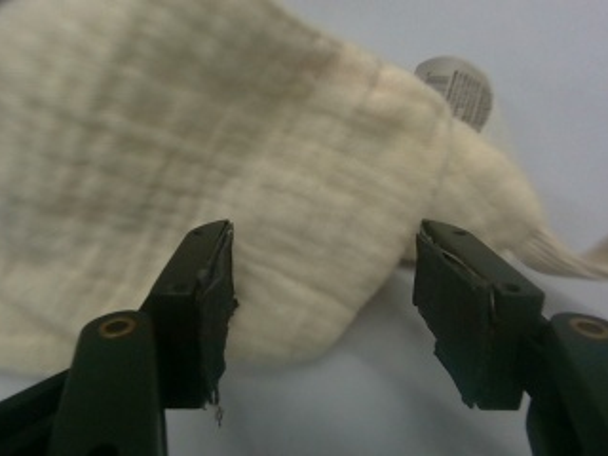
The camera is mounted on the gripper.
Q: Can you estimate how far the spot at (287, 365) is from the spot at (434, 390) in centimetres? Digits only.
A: 4.3
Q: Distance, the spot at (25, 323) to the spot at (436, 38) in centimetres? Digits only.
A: 18.8
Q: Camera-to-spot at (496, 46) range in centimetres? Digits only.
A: 17.0
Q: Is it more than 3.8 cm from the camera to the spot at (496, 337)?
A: yes
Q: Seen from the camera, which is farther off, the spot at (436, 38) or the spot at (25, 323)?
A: spot at (436, 38)
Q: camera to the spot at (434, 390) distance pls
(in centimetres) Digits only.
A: 11.9
